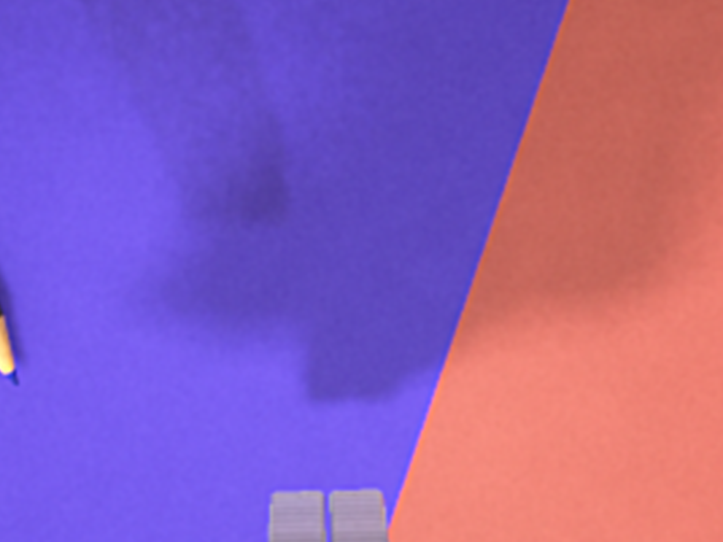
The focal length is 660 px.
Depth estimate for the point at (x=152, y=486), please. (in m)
0.171 m
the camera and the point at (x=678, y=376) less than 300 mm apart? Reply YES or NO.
YES
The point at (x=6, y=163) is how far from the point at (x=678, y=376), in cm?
16.3 cm
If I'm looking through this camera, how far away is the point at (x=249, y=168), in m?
0.133 m
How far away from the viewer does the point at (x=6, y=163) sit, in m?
0.127 m
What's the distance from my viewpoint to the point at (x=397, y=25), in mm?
123 mm
